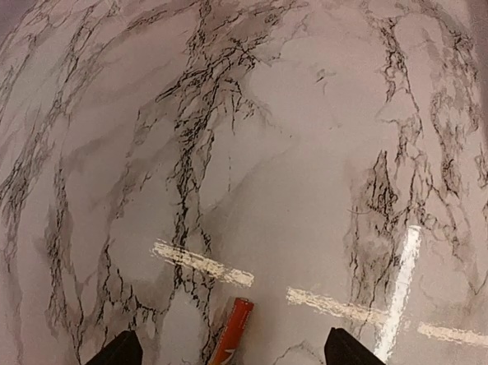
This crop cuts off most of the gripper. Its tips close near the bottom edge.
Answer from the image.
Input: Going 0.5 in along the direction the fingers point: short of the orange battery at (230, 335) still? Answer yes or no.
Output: Yes
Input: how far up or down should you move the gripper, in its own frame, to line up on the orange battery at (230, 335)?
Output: Down by 1.1 in
